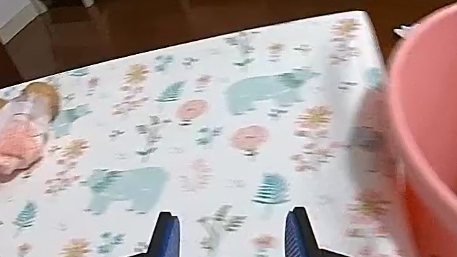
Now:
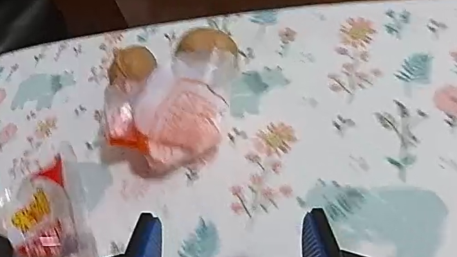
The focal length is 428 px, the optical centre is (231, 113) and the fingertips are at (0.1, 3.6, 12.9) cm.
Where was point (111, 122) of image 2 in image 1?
out of view
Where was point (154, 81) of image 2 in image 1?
out of view
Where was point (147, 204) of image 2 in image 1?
[0, 197]
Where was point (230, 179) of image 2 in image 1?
[46, 175]
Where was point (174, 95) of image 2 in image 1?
[8, 124]
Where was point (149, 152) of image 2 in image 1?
out of view
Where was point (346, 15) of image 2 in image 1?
[129, 63]
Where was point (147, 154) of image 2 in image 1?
out of view
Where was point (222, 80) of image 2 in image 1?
[40, 113]
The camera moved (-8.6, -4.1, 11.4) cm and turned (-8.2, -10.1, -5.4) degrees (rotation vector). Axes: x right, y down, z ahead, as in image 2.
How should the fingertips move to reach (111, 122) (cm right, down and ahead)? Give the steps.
Same point in image 1: out of view, so can't triangulate
Estimated depth ≈ 21.5 cm
Right of the camera ≈ -6.2 cm
Down from the camera ≈ 0.5 cm
Offset = (right, down, depth) - fingertips = (-6.2, 0.5, 21.5) - (0.1, 3.6, 12.9) = (-6.3, -3.1, 8.6) cm
Between the fingers? no
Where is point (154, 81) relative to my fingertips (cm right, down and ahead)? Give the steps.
Same point in image 1: out of view, so can't triangulate
Estimated depth ≈ 21.3 cm
Right of the camera = (x - centre x) · depth / focal length = (154 - 231) · 21.3 / 428 = -3.8 cm
Down from the camera = (y - centre y) · depth / focal length = (81 - 113) · 21.3 / 428 = -1.6 cm
Offset = (right, down, depth) - fingertips = (-3.8, -1.6, 21.3) - (0.1, 3.6, 12.9) = (-3.9, -5.2, 8.4) cm
Between the fingers? no
